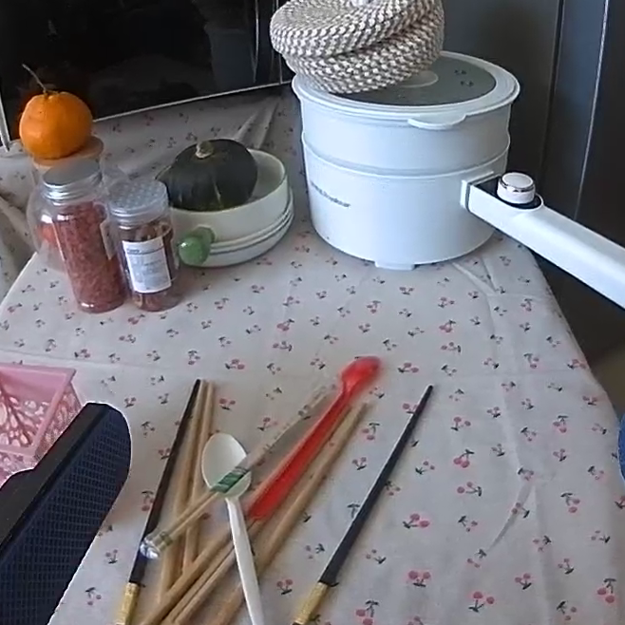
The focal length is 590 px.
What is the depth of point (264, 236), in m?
0.605
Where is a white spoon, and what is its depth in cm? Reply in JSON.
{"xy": [223, 451], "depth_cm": 39.8}
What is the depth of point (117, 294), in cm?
54.7
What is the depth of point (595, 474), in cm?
38.6
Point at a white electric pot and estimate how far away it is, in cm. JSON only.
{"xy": [408, 181], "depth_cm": 54.7}
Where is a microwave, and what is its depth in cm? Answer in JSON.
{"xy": [128, 9], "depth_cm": 62.1}
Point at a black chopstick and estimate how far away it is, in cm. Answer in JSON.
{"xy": [334, 567], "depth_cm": 33.0}
